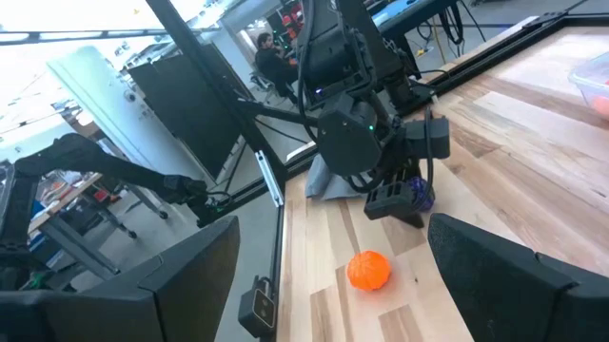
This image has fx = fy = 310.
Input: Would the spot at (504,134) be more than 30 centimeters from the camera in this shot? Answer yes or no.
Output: yes
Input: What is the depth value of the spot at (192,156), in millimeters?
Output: approximately 4211 millimeters
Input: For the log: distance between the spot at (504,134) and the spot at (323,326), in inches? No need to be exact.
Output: approximately 16 inches
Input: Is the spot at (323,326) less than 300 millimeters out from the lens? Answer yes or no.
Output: no
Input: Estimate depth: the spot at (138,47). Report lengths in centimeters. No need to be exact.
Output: approximately 438 centimeters
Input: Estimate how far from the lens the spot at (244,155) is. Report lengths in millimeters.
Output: approximately 4751 millimeters
